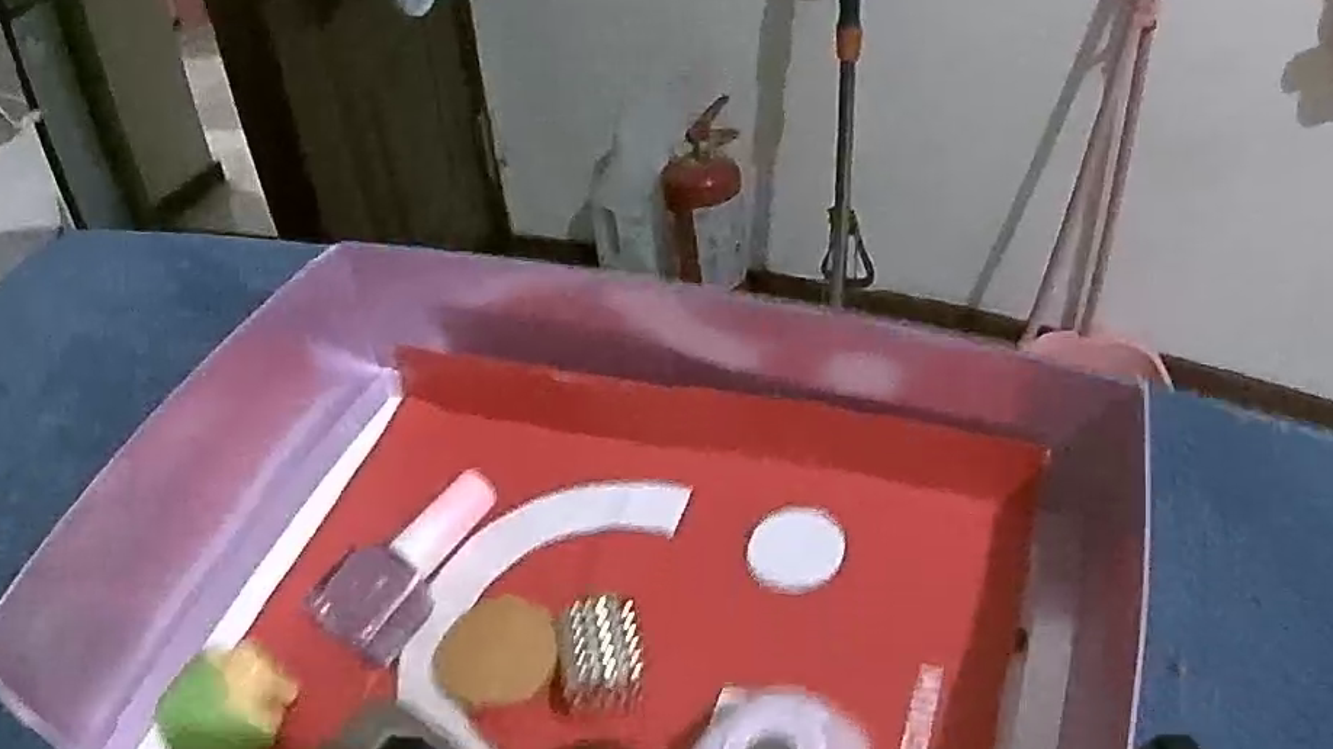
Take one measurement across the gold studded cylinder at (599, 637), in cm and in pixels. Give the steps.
Physical size ~ 3.3 cm
Edges: (597, 596), (603, 706)
Size in the image = sqrt((603 - 597)**2 + (706 - 596)**2) = 110 px
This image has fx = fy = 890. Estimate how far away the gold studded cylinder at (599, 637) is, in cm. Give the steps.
Distance from the camera = focal length * physical size / size in the image = 890 * 3.3 / 110 = 26.7 cm
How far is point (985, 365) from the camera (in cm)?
27.6
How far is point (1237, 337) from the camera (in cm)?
132.4
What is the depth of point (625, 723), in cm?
26.2
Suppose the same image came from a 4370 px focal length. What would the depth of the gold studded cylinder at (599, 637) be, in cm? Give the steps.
Distance from the camera = focal length * physical size / size in the image = 4370 * 3.3 / 110 = 131.1 cm
